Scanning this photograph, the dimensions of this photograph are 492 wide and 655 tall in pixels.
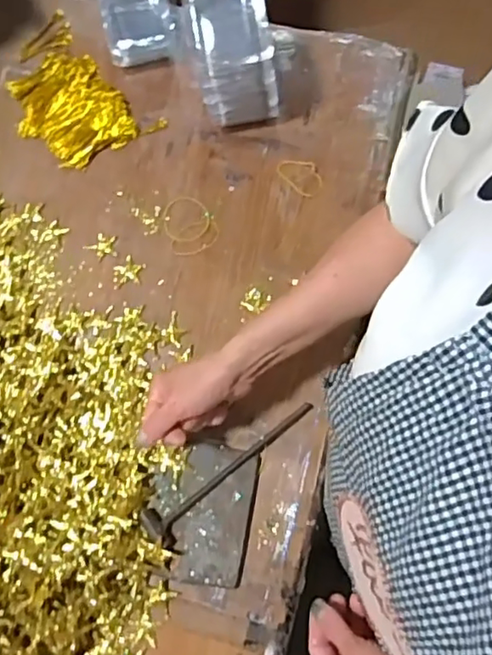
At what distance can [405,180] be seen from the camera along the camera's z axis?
15.85 inches

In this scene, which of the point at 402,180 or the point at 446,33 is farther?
the point at 446,33

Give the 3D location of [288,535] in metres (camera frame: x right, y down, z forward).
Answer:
(0.042, 0.207, 0.611)

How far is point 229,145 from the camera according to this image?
699 millimetres

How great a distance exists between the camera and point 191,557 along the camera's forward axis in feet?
1.93

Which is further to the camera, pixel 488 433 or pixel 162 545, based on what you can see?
pixel 162 545

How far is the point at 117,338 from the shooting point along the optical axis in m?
0.65

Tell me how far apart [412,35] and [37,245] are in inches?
47.17

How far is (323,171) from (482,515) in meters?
0.51

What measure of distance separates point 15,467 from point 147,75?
1.612ft

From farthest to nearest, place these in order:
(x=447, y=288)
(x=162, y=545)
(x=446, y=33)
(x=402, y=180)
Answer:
(x=446, y=33), (x=162, y=545), (x=402, y=180), (x=447, y=288)

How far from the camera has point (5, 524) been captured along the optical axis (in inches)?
21.68

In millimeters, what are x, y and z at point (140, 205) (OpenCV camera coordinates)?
(-124, -144, 684)

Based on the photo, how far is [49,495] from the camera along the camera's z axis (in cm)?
57.8

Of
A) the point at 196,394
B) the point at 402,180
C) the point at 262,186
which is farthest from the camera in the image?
the point at 262,186

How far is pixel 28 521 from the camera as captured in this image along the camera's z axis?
55.9 cm

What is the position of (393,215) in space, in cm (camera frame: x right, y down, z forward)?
(10.2, -7.8, 41.5)

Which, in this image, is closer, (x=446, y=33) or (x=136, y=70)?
(x=136, y=70)

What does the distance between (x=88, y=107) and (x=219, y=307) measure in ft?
0.96

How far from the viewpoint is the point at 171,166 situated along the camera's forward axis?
2.300ft

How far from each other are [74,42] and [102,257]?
29.3 centimetres

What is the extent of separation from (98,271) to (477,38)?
1.25m

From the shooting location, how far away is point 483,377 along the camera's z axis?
0.24m
